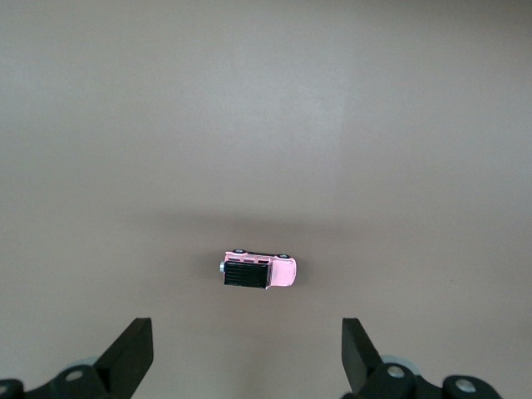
1. Does the pink jeep toy at column 246, row 269 surpass 3 inches in width? Return a boolean.
False
2. What is the maximum extent of the pink jeep toy at column 246, row 269? Measure in inches. Roughly is fine. Number only.
5
